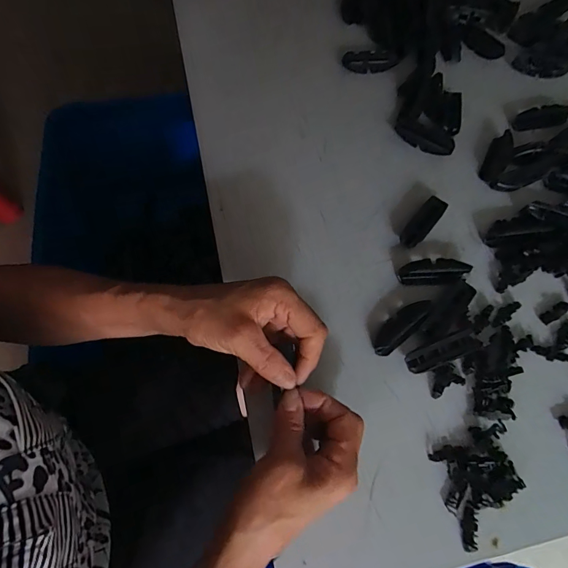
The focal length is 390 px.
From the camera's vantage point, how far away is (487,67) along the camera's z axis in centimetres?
51.9

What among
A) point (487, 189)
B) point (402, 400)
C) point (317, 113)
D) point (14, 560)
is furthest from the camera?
point (317, 113)

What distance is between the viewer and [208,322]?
273mm

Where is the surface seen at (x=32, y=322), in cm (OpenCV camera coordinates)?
(-22.3, 3.5, 34.6)

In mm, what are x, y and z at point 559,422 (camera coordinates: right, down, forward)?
(244, 123, 347)

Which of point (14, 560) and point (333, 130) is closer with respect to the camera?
point (14, 560)

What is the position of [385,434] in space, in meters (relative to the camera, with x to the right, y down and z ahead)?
(0.090, 0.133, 0.344)

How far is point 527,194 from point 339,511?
39.4 cm

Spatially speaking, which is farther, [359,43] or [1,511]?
[359,43]

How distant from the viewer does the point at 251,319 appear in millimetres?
274

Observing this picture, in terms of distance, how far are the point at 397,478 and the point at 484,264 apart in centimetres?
23.2

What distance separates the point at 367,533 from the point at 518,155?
428 millimetres

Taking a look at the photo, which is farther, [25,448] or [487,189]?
[487,189]

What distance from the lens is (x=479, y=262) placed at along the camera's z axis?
412mm

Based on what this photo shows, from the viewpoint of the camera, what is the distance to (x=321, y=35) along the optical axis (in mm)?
539

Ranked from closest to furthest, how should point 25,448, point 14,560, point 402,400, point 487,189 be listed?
point 14,560
point 25,448
point 402,400
point 487,189

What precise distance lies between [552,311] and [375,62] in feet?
1.22

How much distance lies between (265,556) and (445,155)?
433mm

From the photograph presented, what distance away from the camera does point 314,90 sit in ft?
1.66

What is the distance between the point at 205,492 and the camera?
410 millimetres

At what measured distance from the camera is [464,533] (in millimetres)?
311

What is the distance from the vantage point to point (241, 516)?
0.24m

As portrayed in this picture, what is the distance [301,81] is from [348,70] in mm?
63
